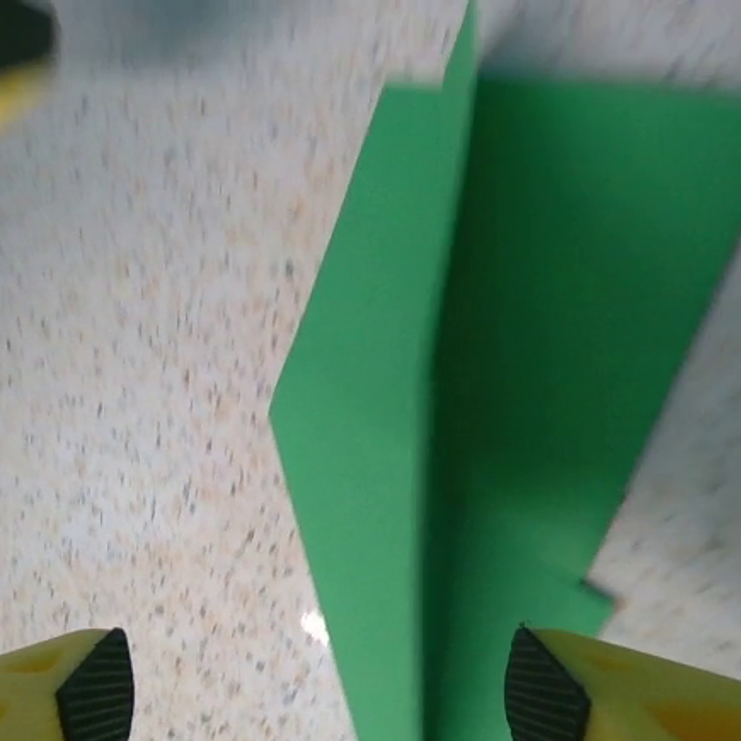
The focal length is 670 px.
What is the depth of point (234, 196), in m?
0.213
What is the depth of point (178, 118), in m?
0.232
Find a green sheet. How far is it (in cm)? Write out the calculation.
Position in the image: (535, 234)
Endpoints: (356, 729), (594, 85)
Size in the image = sqrt((594 - 356)**2 + (729 - 85)**2) = 687 px
Actual size ~ 16.7 cm
Depth = focal length * actual size / size in the image = 670 * 16.7 / 687 = 16.3 cm
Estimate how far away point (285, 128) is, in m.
0.202
